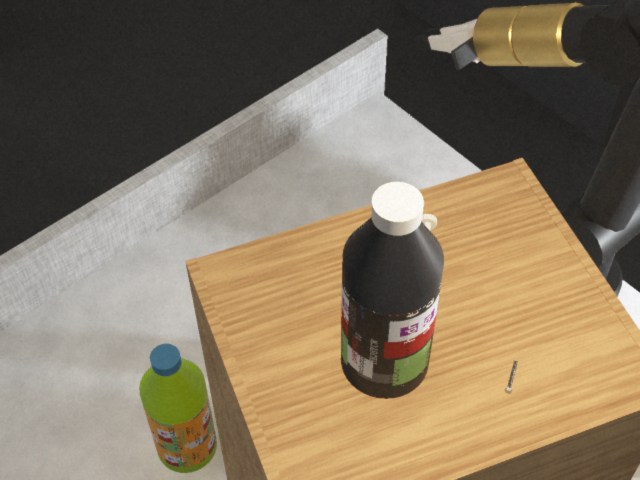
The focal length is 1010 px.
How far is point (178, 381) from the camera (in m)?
1.017
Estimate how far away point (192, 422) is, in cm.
105.4
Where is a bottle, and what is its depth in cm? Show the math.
Location: (390, 295)
Edge pixels: (342, 289), (439, 291)
Size in pixels = √((439 − 342)² + (291 − 289)²) = 97 px
Real size ≈ 6.1 cm
Distance = focal length × real size ÷ size in pixels = 1010 × 6.1 ÷ 97 = 63.5 cm
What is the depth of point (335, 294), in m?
0.768
